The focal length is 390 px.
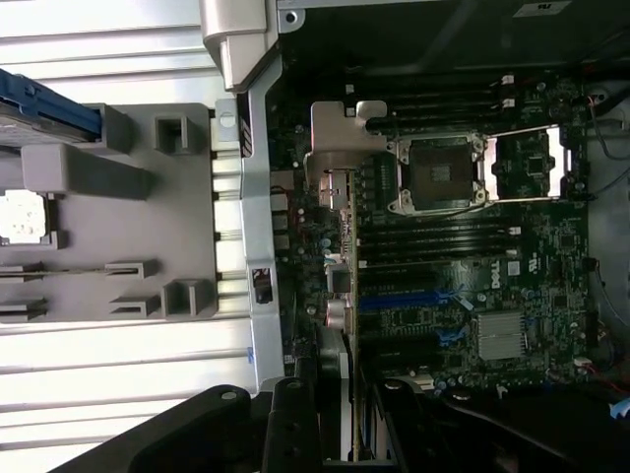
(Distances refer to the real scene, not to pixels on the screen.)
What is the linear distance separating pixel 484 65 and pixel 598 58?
98 millimetres

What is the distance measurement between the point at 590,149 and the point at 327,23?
29.2 centimetres

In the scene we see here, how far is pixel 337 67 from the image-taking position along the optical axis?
0.328 metres

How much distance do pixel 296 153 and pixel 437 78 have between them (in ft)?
0.481

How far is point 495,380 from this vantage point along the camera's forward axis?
14.95 inches

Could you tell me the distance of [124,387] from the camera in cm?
39.0

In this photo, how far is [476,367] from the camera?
37.8cm

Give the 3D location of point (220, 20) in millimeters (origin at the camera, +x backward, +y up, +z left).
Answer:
(-206, 118, 50)

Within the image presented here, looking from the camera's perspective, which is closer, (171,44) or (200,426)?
(200,426)

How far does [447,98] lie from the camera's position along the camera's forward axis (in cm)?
35.6

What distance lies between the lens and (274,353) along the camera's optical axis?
8.64 inches

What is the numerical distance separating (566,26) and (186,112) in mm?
319

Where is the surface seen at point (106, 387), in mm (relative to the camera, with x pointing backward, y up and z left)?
(-390, -148, 210)

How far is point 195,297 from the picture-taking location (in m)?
0.343

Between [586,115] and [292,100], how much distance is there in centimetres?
27.7

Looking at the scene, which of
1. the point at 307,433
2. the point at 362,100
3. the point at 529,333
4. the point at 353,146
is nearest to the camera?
the point at 307,433

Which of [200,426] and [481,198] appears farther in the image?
[481,198]

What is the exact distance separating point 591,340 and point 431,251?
185 mm

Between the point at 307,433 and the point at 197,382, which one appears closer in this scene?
the point at 307,433

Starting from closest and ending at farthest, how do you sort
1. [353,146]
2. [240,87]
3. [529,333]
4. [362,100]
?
[353,146]
[240,87]
[362,100]
[529,333]

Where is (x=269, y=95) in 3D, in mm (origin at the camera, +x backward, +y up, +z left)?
(-233, 88, 27)

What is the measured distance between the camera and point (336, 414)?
0.131 meters

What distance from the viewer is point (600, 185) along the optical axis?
0.371 m
